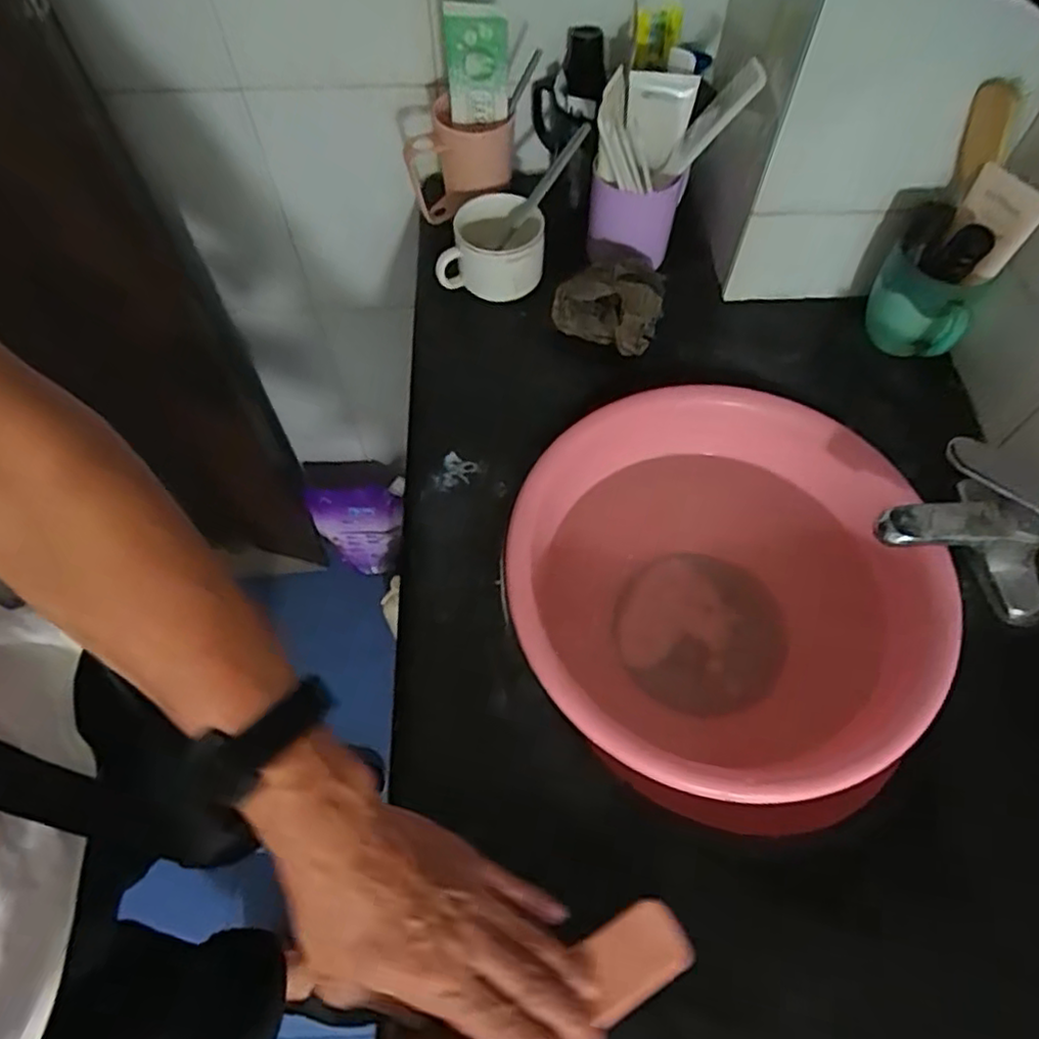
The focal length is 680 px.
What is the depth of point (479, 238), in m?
0.66
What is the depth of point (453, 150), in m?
0.66
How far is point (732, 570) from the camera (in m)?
0.52
